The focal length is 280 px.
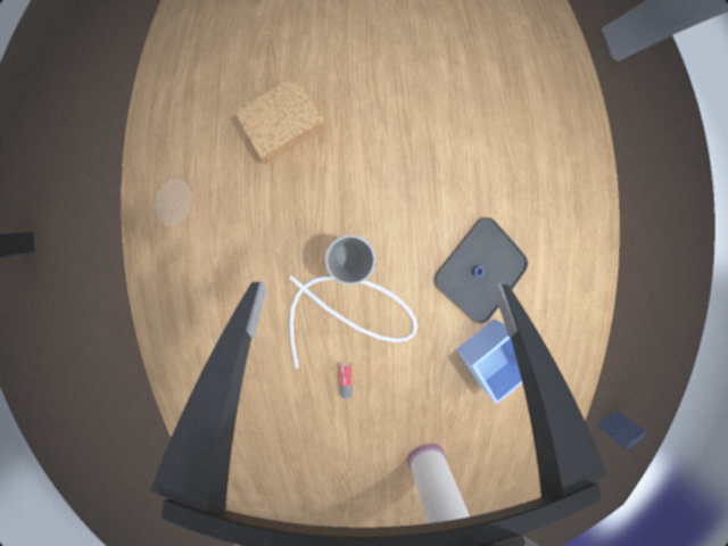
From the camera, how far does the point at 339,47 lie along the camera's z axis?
16.12 inches

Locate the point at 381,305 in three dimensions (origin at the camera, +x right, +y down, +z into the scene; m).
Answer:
(0.031, 0.056, 0.486)

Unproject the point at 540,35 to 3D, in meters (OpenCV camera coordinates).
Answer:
(0.441, -0.592, 0.422)

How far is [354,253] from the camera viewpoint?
46.5 centimetres

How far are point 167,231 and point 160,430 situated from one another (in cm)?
158.2

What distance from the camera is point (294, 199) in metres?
0.449

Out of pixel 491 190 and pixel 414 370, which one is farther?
pixel 414 370

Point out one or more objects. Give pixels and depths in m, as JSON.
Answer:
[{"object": "coaster", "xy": [174, 201], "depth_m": 0.426}, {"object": "tray", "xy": [495, 263], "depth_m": 0.489}, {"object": "nut", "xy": [474, 271], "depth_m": 0.477}, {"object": "cup", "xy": [350, 259], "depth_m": 0.467}, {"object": "box", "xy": [280, 120], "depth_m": 0.387}, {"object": "battery", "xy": [346, 380], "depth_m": 0.480}]

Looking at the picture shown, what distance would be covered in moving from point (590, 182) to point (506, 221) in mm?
284

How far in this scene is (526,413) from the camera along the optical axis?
0.558 m

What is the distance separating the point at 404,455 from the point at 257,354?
397 mm

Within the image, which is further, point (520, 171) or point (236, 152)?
point (520, 171)

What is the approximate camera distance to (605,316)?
21.30 inches

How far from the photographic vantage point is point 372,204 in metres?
0.460

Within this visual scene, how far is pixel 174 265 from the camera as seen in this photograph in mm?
446

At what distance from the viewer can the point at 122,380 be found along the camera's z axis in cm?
116.1

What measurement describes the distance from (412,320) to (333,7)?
652mm
